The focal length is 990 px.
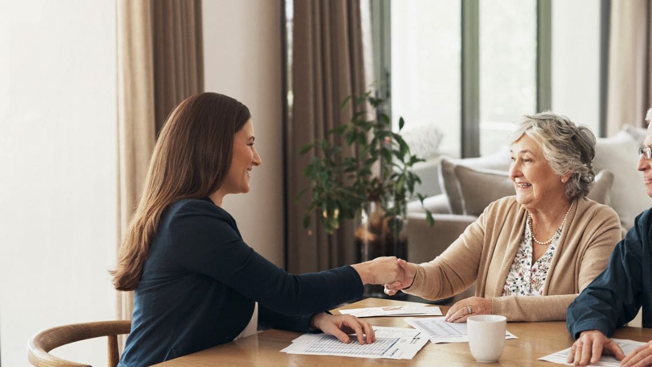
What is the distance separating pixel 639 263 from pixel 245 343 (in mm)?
865

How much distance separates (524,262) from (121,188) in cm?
155

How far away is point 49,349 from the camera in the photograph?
2150mm

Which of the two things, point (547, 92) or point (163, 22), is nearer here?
point (163, 22)

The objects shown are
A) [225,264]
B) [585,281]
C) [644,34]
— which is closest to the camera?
[225,264]

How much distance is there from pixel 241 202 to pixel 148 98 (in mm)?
881

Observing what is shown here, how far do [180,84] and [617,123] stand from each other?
14.3ft

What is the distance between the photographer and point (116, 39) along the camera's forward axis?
11.3ft

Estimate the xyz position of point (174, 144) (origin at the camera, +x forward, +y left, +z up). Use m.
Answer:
(2.07, 0.31, 0.08)

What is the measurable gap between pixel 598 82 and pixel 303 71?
145 inches

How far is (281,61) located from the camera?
439 centimetres

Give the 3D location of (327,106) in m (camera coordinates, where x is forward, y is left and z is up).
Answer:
(4.40, -0.01, 0.34)

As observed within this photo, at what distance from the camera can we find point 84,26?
351 centimetres

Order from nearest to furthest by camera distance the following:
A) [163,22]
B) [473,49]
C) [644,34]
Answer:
[163,22] → [473,49] → [644,34]

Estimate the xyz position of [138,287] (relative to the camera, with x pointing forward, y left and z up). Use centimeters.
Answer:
(202, 37, -21)

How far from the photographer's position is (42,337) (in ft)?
7.08

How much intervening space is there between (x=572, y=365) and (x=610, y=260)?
43 cm

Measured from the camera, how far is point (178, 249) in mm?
1956

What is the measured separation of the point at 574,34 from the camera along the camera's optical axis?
22.6 feet

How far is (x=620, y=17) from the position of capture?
7.06 metres

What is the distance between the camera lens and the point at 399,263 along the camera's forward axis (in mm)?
2369

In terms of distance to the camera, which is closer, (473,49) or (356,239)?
(356,239)

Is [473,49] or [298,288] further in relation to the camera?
[473,49]
